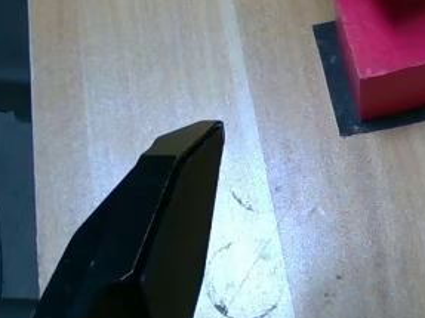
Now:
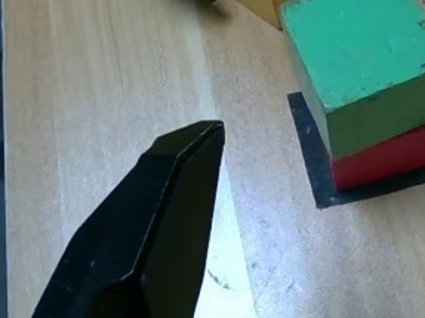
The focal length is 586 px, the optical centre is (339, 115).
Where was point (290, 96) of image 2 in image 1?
[316, 27]
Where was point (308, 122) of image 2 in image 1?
[333, 52]
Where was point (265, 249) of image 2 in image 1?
[289, 173]
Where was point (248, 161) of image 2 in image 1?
[272, 89]
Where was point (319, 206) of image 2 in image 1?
[342, 134]
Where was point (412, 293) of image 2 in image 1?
out of view
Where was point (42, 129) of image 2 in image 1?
[67, 53]
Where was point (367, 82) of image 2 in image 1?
moved
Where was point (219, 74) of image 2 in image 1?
[244, 4]
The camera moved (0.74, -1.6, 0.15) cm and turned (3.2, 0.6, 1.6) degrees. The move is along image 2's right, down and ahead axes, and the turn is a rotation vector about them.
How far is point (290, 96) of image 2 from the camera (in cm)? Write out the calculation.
In image 1: (316, 27)
Lens distortion: small
Corrected for the turn = (316, 27) rotated by (-3.2, -0.6, -1.6) degrees = (308, 61)
Shift in y = 61 - 96 = -35 px
Pixels from centre = 61 - 115 = -54 px
Depth = (focal length × move down - pixels from centre × move ahead) / shift = (586 × (-1.6) - (-54) × 0.15) / (-35) = (-937.6 - (-8.1)) / (-35) = -929.5 / (-35) = 26.6 cm
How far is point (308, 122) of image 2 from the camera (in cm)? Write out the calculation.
In image 1: (333, 52)
Lens distortion: small
Corrected for the turn = (333, 52) rotated by (-3.2, -0.6, -1.6) degrees = (326, 85)
Shift in y = 85 - 122 = -37 px
Pixels from centre = 85 - 115 = -30 px
Depth = (focal length × move down - pixels from centre × move ahead) / shift = (586 × (-1.6) - (-30) × 0.15) / (-37) = (-937.6 - (-4.5)) / (-37) = -933.1 / (-37) = 25.2 cm
